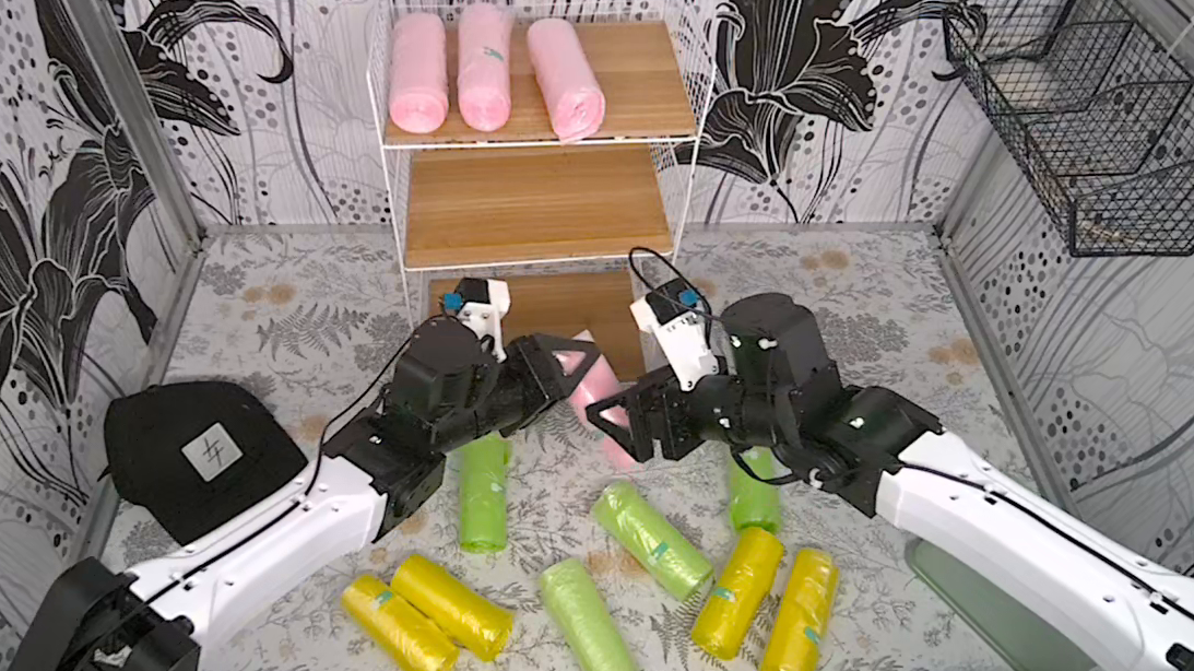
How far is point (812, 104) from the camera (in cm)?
111.1
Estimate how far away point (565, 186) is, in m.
0.94
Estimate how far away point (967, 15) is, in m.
1.01
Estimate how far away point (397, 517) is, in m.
0.62
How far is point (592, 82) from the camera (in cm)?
72.4
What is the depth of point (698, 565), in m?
0.87
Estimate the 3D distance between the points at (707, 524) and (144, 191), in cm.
90.4
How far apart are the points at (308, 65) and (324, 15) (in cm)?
8.2
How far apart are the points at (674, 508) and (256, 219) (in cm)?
78.1
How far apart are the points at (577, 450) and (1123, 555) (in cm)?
60.8
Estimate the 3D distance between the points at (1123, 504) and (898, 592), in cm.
29.9
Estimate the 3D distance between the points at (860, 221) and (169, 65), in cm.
103.9
